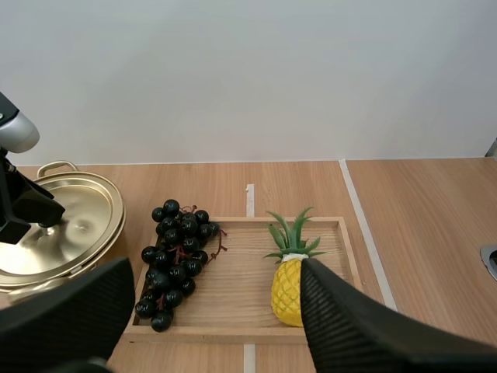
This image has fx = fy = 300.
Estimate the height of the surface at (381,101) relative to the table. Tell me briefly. It's 11.2 cm up.
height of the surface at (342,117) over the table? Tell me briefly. It's 8.6 cm up.
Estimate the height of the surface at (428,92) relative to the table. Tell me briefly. Its height is 12.6 cm.
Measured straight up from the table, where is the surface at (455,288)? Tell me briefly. Its height is 0.0 cm.
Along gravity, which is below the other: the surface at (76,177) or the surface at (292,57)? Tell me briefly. The surface at (76,177) is lower.
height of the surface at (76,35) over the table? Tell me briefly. It's 22.1 cm up.
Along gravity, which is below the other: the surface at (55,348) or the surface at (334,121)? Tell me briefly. It's the surface at (334,121).
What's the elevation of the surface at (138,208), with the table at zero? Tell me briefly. Its height is 0.0 cm.
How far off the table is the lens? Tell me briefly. It's 34.6 cm up.
